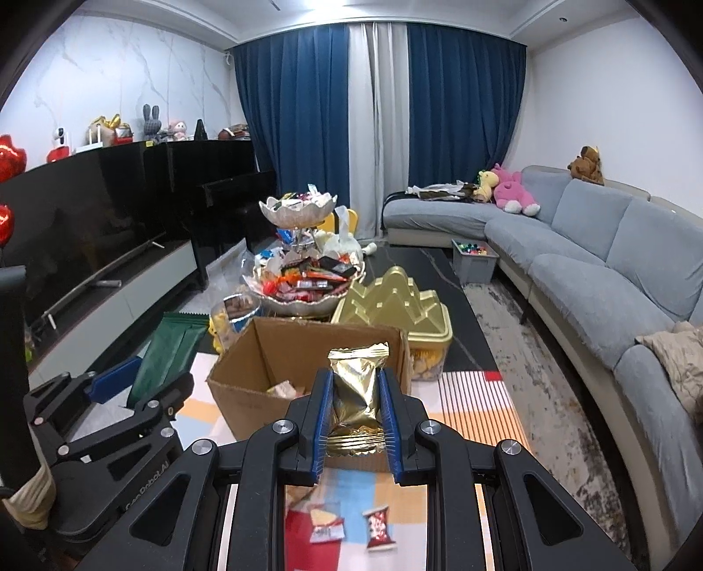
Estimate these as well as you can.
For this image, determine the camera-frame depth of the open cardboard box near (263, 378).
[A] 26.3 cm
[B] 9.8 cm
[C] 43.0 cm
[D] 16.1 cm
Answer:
C
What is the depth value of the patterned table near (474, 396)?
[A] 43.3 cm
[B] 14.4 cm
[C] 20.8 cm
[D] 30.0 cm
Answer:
A
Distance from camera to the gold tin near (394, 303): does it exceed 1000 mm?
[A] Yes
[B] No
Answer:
B
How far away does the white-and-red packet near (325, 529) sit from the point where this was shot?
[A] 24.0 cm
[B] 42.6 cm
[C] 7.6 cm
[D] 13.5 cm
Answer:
A
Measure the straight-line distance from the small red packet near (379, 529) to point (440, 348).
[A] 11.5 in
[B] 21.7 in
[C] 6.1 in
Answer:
A
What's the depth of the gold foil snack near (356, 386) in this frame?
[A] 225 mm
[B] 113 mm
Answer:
B
